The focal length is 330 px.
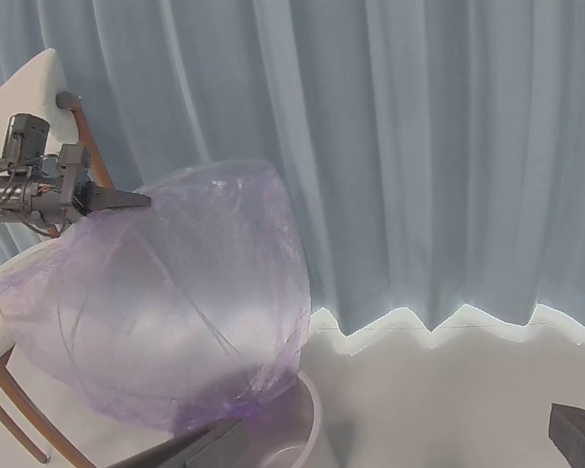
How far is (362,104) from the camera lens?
56.4 cm

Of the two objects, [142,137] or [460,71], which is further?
[142,137]

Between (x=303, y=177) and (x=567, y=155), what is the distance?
1.661ft

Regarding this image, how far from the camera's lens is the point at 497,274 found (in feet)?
1.975

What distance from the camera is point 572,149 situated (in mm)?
428

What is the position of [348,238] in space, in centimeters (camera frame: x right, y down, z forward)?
(12.3, 1.0, 73.3)

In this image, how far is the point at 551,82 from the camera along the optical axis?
0.397 m

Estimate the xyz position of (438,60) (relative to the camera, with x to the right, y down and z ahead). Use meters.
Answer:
(0.218, -0.288, 0.463)

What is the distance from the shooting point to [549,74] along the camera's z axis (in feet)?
1.289

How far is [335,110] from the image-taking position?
0.596 metres

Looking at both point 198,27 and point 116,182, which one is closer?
point 198,27

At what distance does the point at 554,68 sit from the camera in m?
0.385

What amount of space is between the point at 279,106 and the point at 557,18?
499mm

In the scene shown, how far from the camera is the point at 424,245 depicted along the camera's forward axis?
652 millimetres

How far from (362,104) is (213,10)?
12.90 inches

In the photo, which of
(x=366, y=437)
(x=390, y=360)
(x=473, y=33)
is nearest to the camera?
(x=473, y=33)

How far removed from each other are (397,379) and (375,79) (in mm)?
590

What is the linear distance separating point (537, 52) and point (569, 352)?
0.639m

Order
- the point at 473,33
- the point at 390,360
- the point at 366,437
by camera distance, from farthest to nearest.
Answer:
the point at 390,360, the point at 366,437, the point at 473,33

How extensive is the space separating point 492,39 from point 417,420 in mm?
693

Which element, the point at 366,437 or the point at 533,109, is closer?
the point at 533,109

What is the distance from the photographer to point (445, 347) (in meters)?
0.665

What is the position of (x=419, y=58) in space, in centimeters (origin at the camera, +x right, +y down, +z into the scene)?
(18.8, -28.9, 47.0)
